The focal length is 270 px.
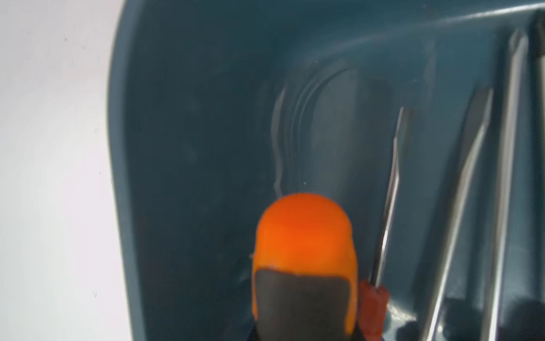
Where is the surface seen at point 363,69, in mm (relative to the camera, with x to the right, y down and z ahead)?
(34, -35, 98)

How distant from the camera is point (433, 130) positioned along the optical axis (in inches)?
3.72

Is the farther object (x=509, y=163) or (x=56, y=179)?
(x=56, y=179)

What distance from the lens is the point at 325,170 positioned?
0.112m

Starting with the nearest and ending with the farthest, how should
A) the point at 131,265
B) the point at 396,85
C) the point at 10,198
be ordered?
the point at 131,265 → the point at 396,85 → the point at 10,198

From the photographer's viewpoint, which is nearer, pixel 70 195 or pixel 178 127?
pixel 178 127

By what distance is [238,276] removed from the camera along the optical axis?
0.106 meters

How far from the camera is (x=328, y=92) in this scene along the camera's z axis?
10.5 cm

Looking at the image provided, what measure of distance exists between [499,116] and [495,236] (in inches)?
1.54

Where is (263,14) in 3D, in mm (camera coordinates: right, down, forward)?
(-2, -40, 74)

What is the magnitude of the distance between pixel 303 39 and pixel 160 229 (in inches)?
2.87

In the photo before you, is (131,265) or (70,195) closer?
(131,265)

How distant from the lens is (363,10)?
0.083m

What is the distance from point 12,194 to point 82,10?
0.510 feet

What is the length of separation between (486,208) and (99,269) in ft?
0.737

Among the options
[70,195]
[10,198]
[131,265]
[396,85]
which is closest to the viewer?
[131,265]

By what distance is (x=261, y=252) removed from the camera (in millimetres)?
63

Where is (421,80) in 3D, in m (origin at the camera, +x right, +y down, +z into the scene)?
(0.053, -0.030, 0.092)

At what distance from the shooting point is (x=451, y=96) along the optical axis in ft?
0.295

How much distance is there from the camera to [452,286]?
0.332 feet

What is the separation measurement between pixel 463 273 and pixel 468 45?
0.076 metres

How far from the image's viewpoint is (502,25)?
0.255 feet
